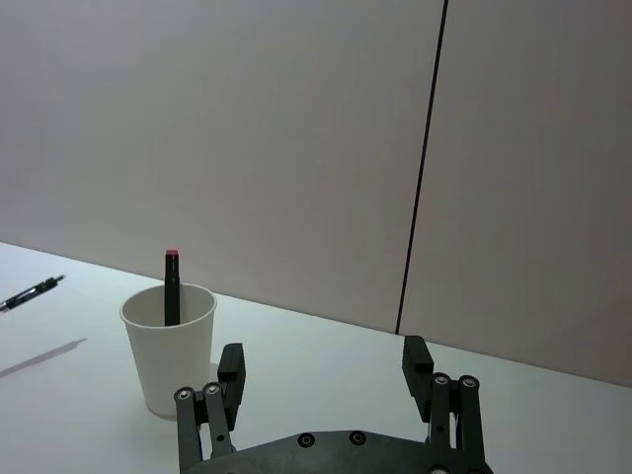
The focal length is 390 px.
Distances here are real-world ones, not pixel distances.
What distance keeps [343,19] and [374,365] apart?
41.6 centimetres

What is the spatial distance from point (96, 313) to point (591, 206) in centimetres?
64.9

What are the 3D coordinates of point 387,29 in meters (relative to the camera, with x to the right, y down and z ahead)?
(0.085, -0.234, 0.433)

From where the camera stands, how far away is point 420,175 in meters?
0.474

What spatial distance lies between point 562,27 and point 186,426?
46.2 centimetres

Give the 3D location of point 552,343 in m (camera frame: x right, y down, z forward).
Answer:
(0.297, 0.131, 0.477)

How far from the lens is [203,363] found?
1.274 ft

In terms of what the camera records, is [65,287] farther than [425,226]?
Yes

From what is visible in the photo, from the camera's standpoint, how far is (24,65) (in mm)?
616

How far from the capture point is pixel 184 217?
0.612m

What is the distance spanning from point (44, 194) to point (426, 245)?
0.666 m

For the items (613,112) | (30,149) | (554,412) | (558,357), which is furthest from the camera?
(30,149)

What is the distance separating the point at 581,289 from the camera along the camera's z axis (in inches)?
17.49

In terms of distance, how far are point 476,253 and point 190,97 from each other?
436 mm

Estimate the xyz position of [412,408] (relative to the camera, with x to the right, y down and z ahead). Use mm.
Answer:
(109, 186, 421)

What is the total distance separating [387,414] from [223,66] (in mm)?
470

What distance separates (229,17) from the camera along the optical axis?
0.488 metres

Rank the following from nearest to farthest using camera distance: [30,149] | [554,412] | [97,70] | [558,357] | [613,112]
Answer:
[613,112] → [554,412] → [558,357] → [97,70] → [30,149]

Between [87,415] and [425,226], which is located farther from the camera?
[425,226]

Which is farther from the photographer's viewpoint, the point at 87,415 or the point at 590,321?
the point at 590,321

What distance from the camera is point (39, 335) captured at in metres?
0.512

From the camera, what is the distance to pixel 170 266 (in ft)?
1.358

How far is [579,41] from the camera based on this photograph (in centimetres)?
37.3
